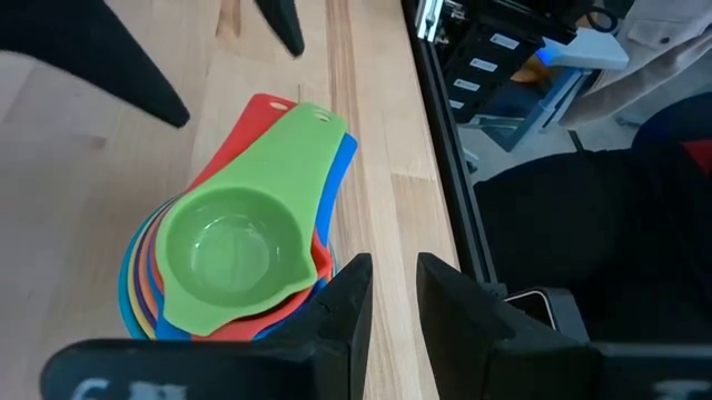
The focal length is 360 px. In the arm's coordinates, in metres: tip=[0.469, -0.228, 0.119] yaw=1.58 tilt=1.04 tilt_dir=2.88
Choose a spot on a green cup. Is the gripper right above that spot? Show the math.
Green cup: at (228, 256)
Going straight down, the gripper lands at: (291, 355)
Offset right in the picture ≈ -0.045 m
Offset up in the picture ≈ 0.019 m
Picture right, in the arm's axes = (cos(yaw), sin(yaw)) = (cos(1.58), sin(1.58)) = (-0.009, 1.000)
Picture up, in the arm's axes = (-sin(yaw), cos(yaw)) = (-1.000, -0.009)
Move = offset right × picture right + offset up × picture up = -0.045 × (-0.009, 1.000) + 0.019 × (-1.000, -0.009) = (-0.019, -0.045) m
New position = tip + move = (0.469, -0.228) + (-0.019, -0.045) = (0.450, -0.273) m
Distance to move = √((-0.019)² + (-0.045)²) = 0.049 m
Lined up (within 0.02 m)? 0.049 ≥ 0.02, so no
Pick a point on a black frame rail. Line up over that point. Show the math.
Black frame rail: at (445, 167)
Going straight down, the gripper lands at: (291, 355)
Offset right in the picture ≈ 0.116 m
Offset up in the picture ≈ 0.164 m
Picture right, in the arm's axes = (cos(yaw), sin(yaw)) = (cos(1.58), sin(1.58)) = (-0.009, 1.000)
Picture up, in the arm's axes = (-sin(yaw), cos(yaw)) = (-1.000, -0.009)
Move = offset right × picture right + offset up × picture up = 0.116 × (-0.009, 1.000) + 0.164 × (-1.000, -0.009) = (-0.165, 0.115) m
New position = tip + move = (0.469, -0.228) + (-0.165, 0.115) = (0.304, -0.113) m
Distance to move = √((-0.165)² + 0.115²) = 0.201 m
Lined up to begin with (within 0.02 m)? 0.201 ≥ 0.02, so no
